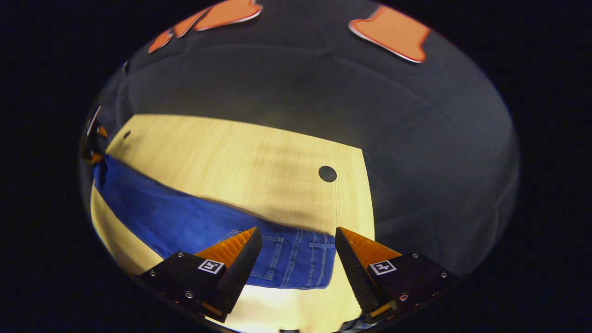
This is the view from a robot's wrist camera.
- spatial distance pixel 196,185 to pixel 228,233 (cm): 14
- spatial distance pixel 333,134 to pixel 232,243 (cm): 38
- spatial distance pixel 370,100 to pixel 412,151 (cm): 20
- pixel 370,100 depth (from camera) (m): 0.26
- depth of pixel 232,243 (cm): 10
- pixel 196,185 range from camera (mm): 272
